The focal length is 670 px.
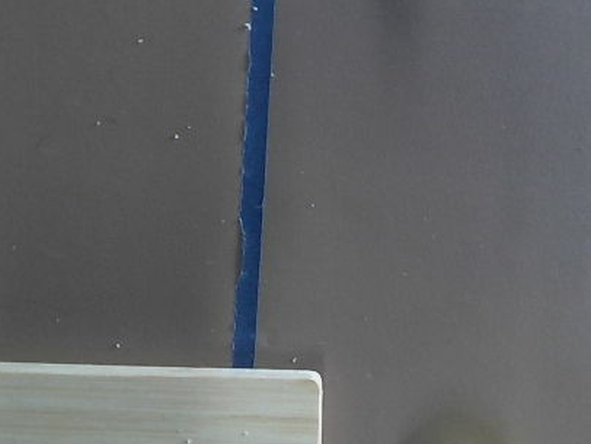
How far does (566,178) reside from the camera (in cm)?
29.0

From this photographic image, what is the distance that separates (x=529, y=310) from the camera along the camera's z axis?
11.47 inches

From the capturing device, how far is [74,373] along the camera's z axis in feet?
0.962

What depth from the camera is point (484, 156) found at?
0.961 feet

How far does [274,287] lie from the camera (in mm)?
299

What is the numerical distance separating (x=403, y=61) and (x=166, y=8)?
0.105 metres

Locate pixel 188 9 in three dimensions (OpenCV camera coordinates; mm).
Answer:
(-46, -92, 302)

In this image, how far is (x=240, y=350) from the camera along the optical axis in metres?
0.300

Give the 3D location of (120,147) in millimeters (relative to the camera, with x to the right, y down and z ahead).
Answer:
(-76, -32, 305)

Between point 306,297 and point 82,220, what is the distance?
10.4cm

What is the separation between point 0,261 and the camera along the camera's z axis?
0.308 m

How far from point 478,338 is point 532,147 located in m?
0.088

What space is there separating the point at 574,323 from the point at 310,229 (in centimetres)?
12.5

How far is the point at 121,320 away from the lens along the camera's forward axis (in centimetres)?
30.4

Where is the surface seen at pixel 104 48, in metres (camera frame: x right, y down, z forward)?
(-0.082, -0.075, 0.305)

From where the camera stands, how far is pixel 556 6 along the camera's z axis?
291 millimetres

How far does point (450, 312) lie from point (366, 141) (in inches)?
3.32

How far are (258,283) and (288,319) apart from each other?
21 millimetres
